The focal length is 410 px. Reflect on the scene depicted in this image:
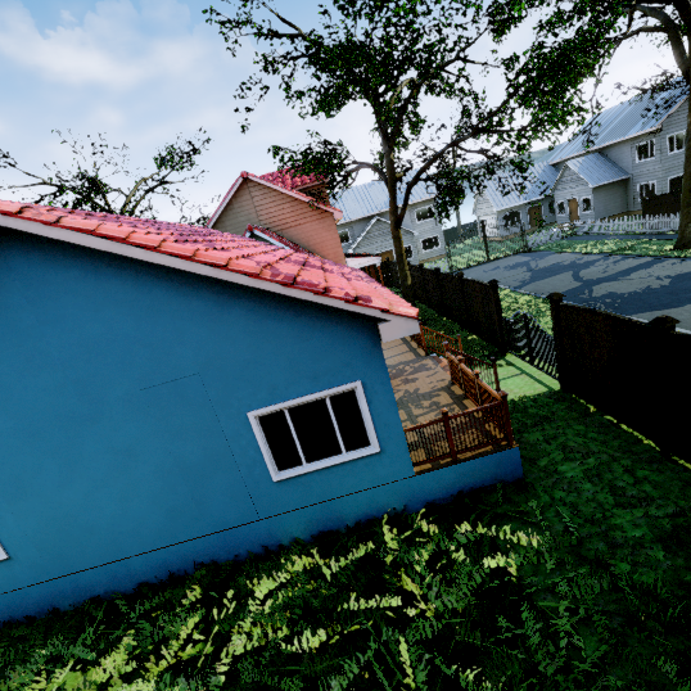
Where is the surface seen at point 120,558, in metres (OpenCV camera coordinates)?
(-4.20, 3.98, 7.51)

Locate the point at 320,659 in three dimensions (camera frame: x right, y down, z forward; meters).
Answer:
(-0.34, 4.34, 5.41)

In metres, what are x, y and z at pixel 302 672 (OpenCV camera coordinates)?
(-0.59, 4.53, 5.42)

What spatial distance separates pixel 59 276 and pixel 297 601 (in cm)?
615

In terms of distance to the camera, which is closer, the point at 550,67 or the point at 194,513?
the point at 194,513

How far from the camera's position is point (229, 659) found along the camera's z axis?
18.6 ft

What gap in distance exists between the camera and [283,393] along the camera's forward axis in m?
6.94

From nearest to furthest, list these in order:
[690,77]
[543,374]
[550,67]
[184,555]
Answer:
[184,555] → [543,374] → [550,67] → [690,77]

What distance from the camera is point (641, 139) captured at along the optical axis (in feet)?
109

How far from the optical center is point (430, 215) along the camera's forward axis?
43.3m

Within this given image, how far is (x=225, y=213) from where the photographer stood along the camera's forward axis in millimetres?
23176

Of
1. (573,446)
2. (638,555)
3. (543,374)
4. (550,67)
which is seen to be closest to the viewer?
(638,555)

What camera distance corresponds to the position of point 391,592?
5938mm

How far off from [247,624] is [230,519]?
1770mm

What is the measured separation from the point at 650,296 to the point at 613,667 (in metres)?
16.0

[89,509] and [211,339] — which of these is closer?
[211,339]

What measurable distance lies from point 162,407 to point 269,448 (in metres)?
1.90

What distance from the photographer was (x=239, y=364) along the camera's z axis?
6.77 metres

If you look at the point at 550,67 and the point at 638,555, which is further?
the point at 550,67

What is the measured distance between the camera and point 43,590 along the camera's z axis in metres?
7.57

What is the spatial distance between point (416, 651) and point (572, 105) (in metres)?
25.1

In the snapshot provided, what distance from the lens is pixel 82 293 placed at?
636 cm

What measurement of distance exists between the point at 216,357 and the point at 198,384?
57 cm
